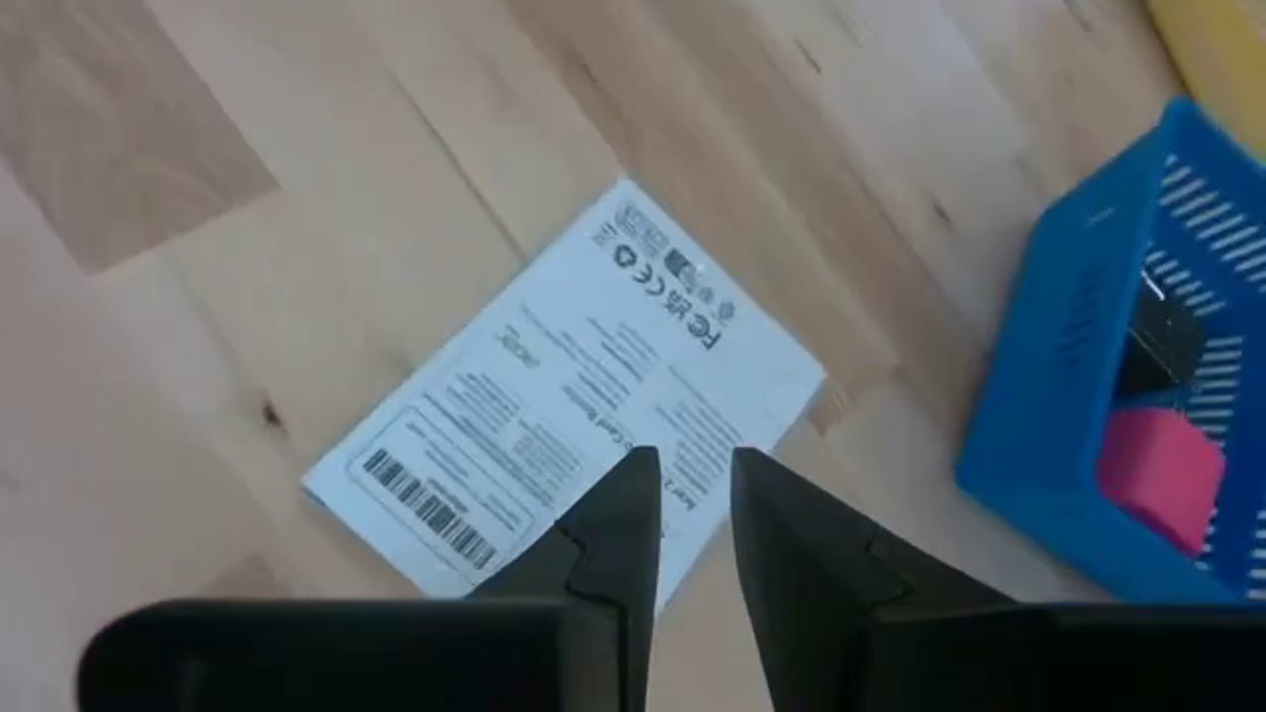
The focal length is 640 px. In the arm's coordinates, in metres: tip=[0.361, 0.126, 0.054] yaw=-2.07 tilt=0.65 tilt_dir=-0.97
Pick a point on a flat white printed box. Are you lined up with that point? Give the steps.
Flat white printed box: at (564, 404)
Going straight down, the gripper lands at: (590, 479)
Gap right in the image: about -0.012 m
Gap up in the image: about 0.017 m
Image right, in the arm's axes = (cos(yaw), sin(yaw)) = (cos(-2.07), sin(-2.07)) = (-0.479, -0.878)
Image up, in the arm's axes = (-sin(yaw), cos(yaw)) = (0.878, -0.479)
Move = gap right * image right + gap up * image up = -0.012 * (-0.479, -0.878) + 0.017 * (0.878, -0.479) = (0.021, 0.002) m
Goal = tip + move = (0.361, 0.126) + (0.021, 0.002) = (0.382, 0.128) m
Distance to move = sqrt(0.021^2 + 0.002^2) = 0.021 m
Lined up (within 0.02 m)? 0.021 >= 0.02, so no
